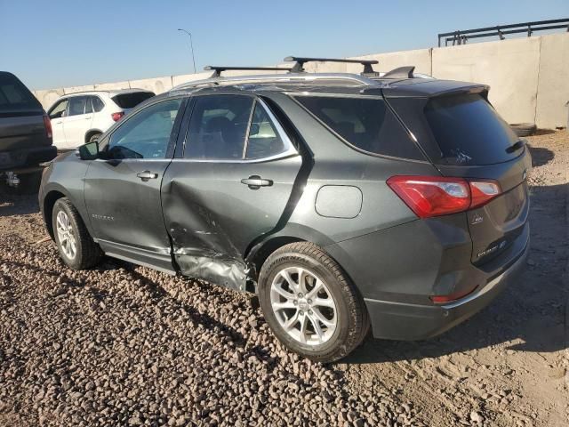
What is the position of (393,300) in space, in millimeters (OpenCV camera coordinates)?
(601, 479, 2686)

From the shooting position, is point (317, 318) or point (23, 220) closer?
point (317, 318)

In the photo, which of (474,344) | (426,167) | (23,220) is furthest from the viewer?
(23,220)

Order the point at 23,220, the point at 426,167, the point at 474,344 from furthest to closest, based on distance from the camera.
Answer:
the point at 23,220 → the point at 474,344 → the point at 426,167

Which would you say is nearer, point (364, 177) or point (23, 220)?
point (364, 177)

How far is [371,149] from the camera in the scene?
277 cm

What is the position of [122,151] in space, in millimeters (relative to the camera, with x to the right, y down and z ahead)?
(-1422, -541, 4262)

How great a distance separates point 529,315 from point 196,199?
8.30 ft

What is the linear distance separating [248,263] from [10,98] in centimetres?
647

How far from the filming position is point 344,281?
9.14 feet

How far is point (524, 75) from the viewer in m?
12.3

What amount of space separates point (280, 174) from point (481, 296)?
136cm

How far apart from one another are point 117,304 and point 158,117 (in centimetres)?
159

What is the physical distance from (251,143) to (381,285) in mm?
1327

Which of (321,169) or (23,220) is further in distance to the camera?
(23,220)

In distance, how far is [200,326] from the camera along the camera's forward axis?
3527mm

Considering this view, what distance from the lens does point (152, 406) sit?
272 cm

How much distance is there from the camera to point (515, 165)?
294cm

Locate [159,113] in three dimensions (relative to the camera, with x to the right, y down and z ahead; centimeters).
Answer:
(-105, -84, 409)

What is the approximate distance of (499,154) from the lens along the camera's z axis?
2.89m

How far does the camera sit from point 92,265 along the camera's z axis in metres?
4.79

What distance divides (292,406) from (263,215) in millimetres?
1134

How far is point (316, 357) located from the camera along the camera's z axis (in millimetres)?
3006
